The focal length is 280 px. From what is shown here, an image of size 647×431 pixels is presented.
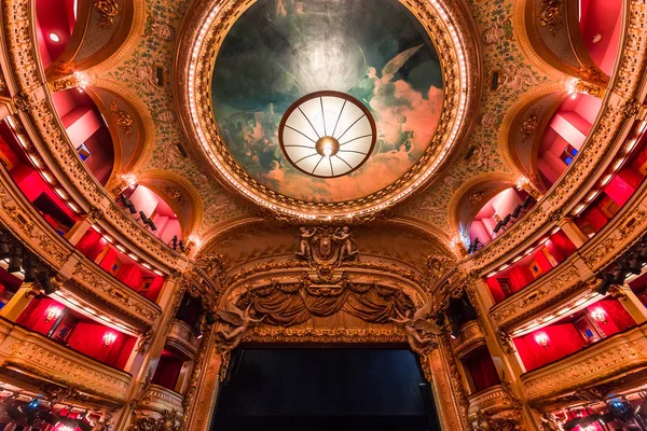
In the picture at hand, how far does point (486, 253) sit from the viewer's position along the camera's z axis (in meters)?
10.4

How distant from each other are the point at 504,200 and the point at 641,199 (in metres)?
5.93

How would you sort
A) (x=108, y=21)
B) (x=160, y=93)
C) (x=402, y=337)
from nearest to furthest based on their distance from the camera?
(x=108, y=21) < (x=160, y=93) < (x=402, y=337)

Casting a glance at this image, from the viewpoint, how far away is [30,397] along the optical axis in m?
6.34

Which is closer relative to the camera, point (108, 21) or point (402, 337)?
point (108, 21)

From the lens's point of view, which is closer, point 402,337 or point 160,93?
point 160,93

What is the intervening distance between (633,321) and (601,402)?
1.97 metres

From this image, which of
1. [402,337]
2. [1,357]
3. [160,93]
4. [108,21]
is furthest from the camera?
[402,337]

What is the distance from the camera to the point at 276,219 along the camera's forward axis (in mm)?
13086

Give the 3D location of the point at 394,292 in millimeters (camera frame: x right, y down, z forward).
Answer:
(3228, 3524, 12922)

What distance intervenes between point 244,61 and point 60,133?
18.7ft

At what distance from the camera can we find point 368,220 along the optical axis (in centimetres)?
1303

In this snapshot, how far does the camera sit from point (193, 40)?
28.2 ft

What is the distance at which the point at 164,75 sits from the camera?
9203 mm

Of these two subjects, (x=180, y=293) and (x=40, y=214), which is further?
(x=180, y=293)

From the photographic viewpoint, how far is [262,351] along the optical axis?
14602mm

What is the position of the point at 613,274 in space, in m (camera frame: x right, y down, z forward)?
(6.51, 1.32, 6.36)

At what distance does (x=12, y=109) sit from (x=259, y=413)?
13577 mm

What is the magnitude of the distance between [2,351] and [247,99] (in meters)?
9.22

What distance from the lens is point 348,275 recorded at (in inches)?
532

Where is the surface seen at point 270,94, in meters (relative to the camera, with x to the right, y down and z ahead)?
(-1.97, -4.49, 10.45)

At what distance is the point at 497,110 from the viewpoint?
9.84 m

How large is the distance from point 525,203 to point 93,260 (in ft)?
46.9
